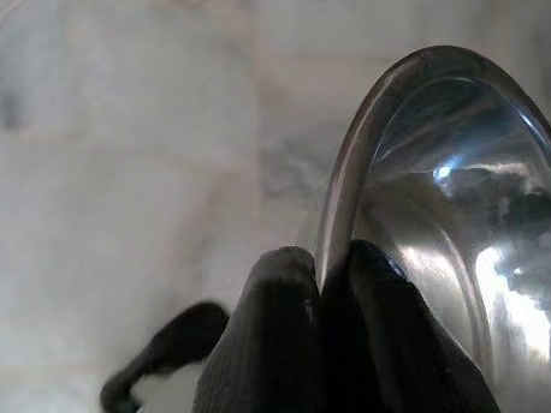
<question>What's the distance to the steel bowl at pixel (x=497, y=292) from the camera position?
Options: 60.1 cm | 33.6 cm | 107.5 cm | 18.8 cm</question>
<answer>18.8 cm</answer>
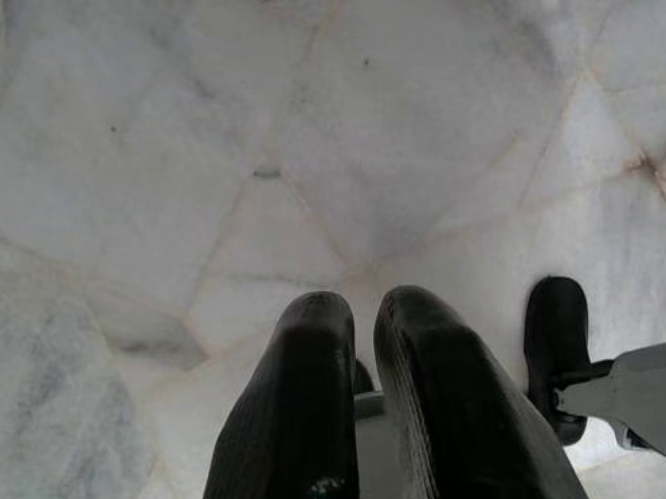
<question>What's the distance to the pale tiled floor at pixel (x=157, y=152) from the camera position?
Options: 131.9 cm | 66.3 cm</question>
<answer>66.3 cm</answer>
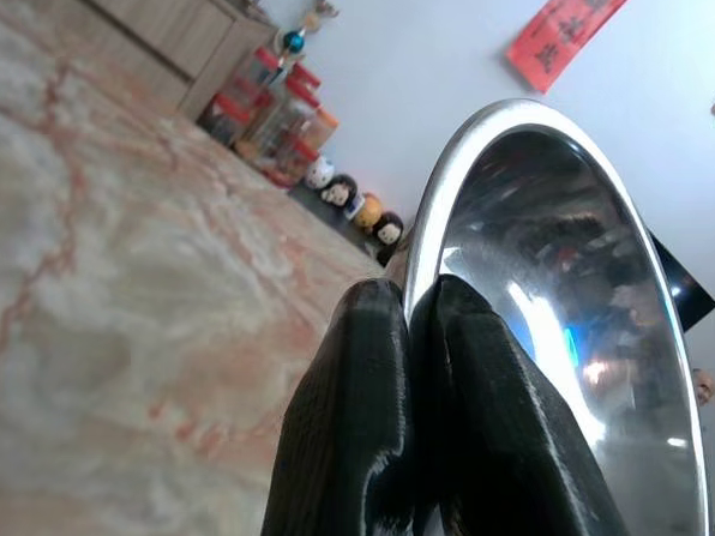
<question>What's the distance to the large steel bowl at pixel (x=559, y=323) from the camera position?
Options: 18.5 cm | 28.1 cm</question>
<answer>18.5 cm</answer>
